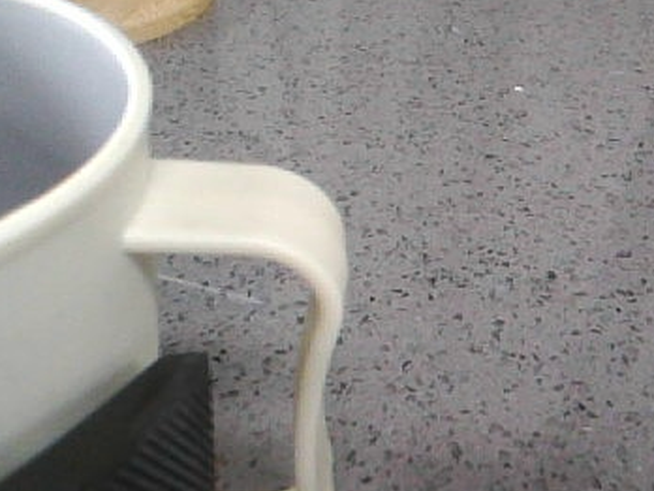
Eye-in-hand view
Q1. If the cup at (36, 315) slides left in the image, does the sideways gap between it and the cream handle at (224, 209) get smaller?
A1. No

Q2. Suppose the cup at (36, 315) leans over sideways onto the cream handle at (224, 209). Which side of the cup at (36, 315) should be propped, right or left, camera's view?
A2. Right

